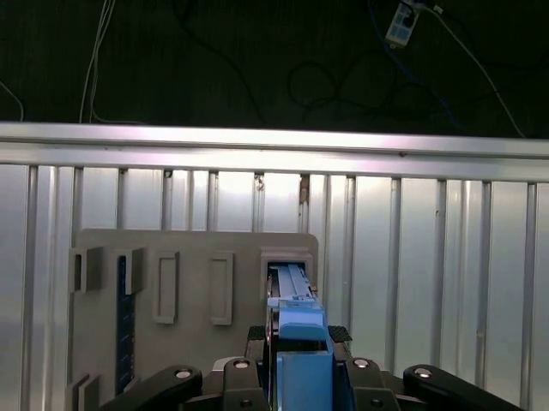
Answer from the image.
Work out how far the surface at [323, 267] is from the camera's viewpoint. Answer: Looks like 29.6 cm.
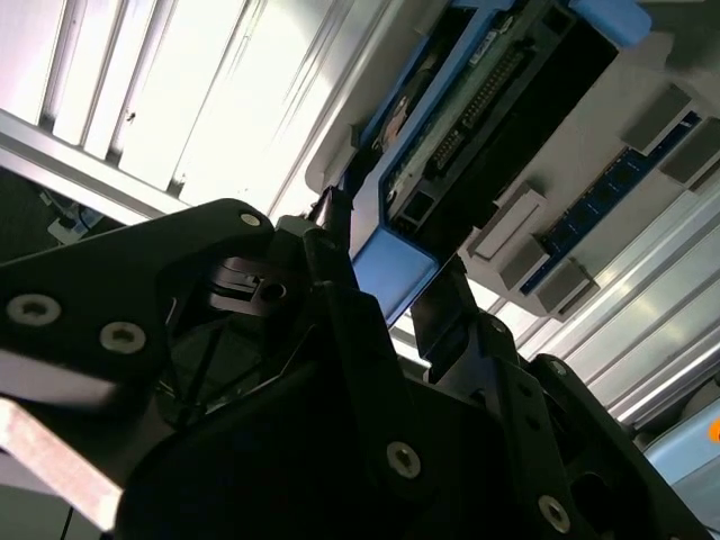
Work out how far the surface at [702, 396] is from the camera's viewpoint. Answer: Looks like 36.1 cm.
